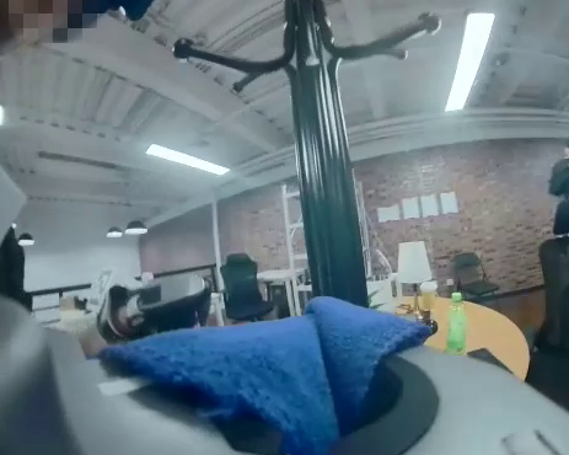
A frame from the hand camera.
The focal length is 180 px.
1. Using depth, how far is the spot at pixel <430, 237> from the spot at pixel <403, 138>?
approximately 1.56 metres
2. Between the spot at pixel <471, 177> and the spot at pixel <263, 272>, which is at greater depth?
the spot at pixel <263, 272>
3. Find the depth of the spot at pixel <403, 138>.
approximately 2.25 metres
